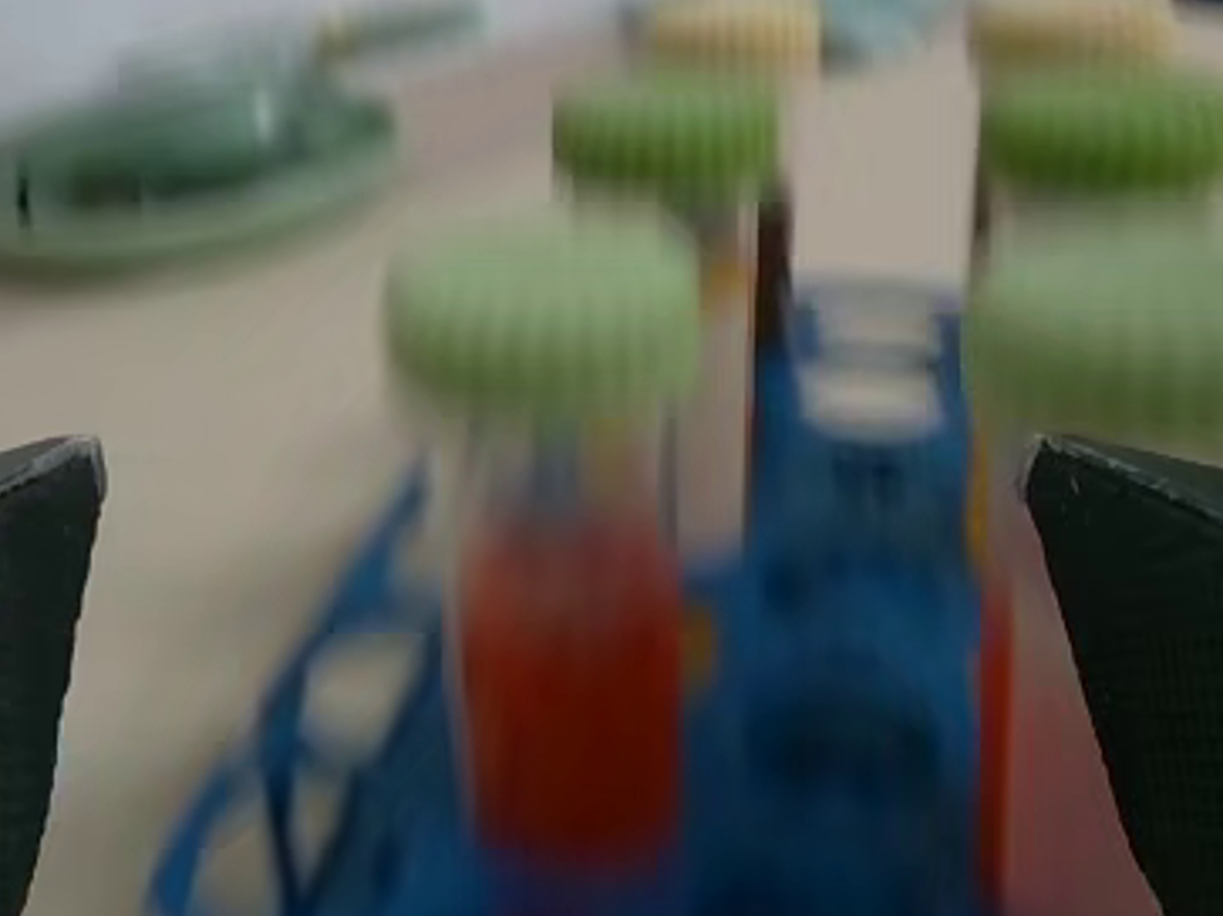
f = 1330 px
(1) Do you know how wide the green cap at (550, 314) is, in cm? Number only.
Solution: 3.1
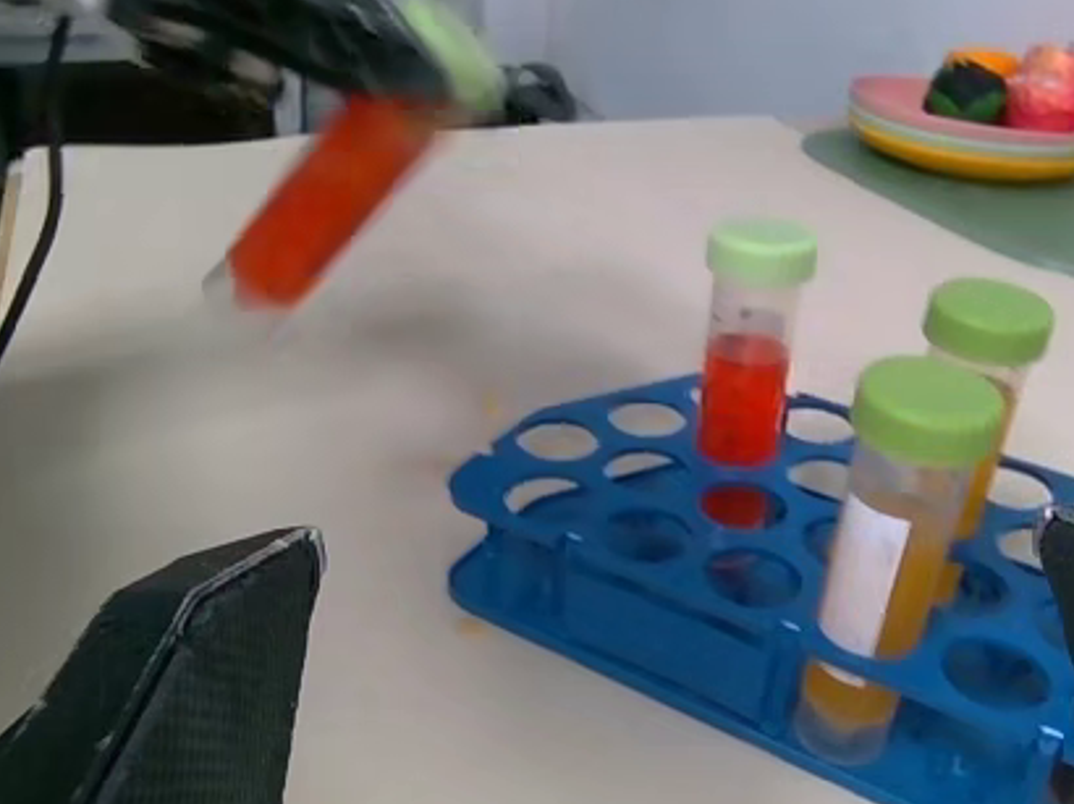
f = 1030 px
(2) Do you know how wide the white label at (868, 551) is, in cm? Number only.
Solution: 1.5
